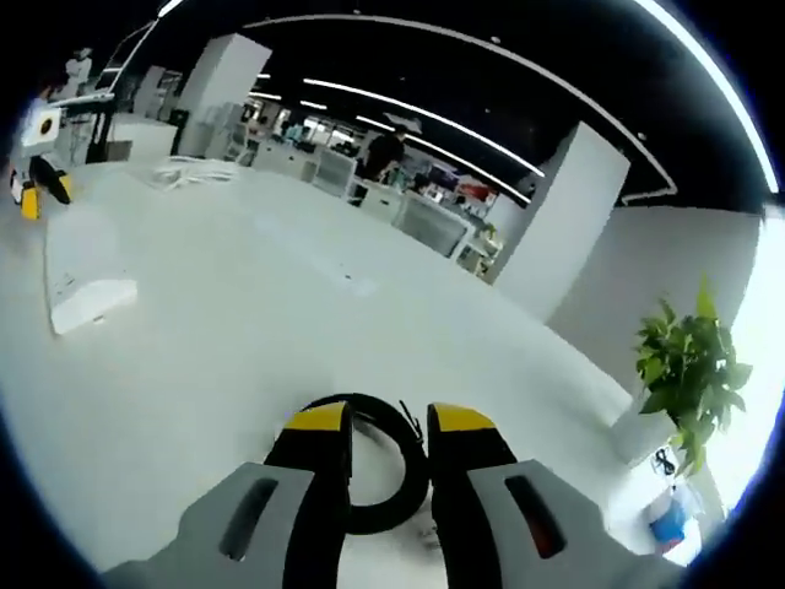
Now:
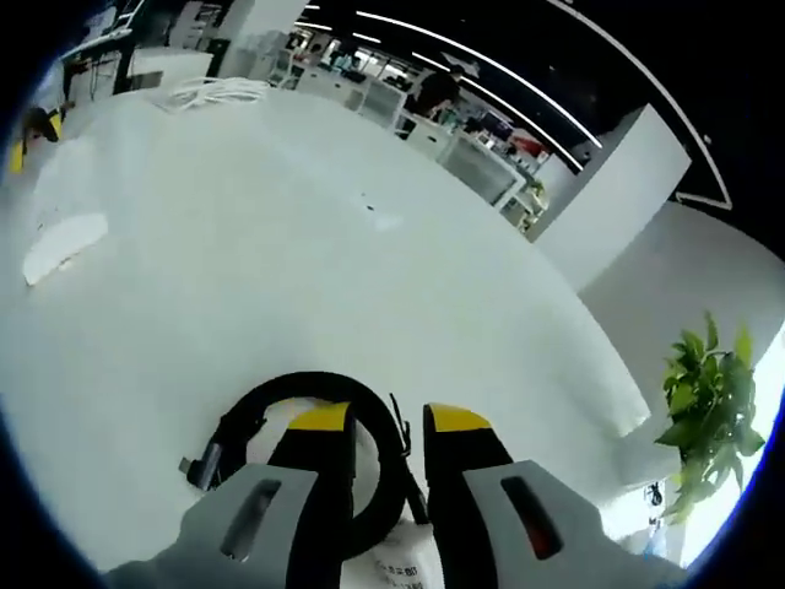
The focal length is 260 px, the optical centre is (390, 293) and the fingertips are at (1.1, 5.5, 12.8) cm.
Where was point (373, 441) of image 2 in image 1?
[393, 441]
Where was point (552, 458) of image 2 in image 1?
[554, 456]
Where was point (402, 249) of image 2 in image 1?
[380, 306]
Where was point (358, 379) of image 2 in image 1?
[370, 395]
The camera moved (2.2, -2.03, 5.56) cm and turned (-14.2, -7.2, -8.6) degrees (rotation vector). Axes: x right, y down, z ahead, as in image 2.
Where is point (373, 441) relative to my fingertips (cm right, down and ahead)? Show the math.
In image 1: (393, 441)
Lens distortion: noticeable, but triangulation still works here
Corrected for the turn = (393, 441) rotated by (14.2, 7.2, 8.6) degrees = (408, 367)
Disparity in y = 367 - 441 = -74 px
Pixels from centre = 367 - 293 = 74 px
Depth = (focal length * move down - pixels from centre * move ahead) / disparity = (260 * (-2.03) - 74 * 5.56) / (-74) = (-527.8 - 411.44) / (-74) = -939.24 / (-74) = 12.7 cm
Right of the camera ~ -0.9 cm
Down from the camera ~ 8.2 cm
Offset = (right, down, depth) - fingertips = (-0.9, 8.2, 12.7) - (1.1, 5.5, 12.8) = (-2.0, 2.7, -0.1) cm
Between the fingers? no
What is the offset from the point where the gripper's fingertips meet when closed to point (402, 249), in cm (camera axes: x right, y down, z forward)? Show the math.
In image 1: (380, 306)
Lens distortion: small
Corrected for the turn = (380, 306) rotated by (14.2, 7.2, 8.6) degrees = (416, 242)
Disparity in x = 416 - 402 = 14 px
Pixels from centre = 416 - 390 = 26 px
Depth = (focal length * move right - pixels from centre * move ahead) / disparity = (260 * 2.2 - 26 * 5.56) / 14 = (572 - 144.56) / 14 = 427.44 / 14 = 30.5 cm
Right of the camera = (x - centre x) * depth / focal length = (402 - 390) * 30.5 / 260 = 1.4 cm
Down from the camera = (y - centre y) * depth / focal length = (249 - 293) * 30.5 / 260 = -5.2 cm
Offset = (right, down, depth) - fingertips = (1.4, -5.2, 30.5) - (1.1, 5.5, 12.8) = (0.3, -10.7, 17.7) cm
Between the fingers? no
